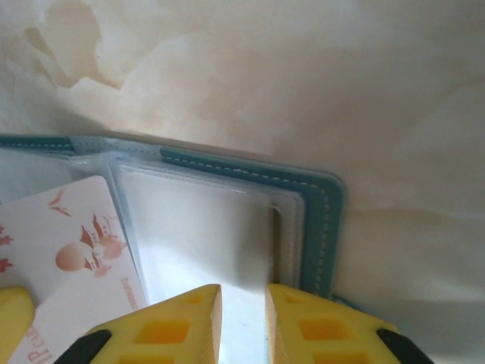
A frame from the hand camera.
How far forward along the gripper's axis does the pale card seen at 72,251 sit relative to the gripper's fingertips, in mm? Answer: 17 mm
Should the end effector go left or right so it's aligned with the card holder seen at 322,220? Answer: right
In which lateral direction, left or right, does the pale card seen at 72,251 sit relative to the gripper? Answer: left
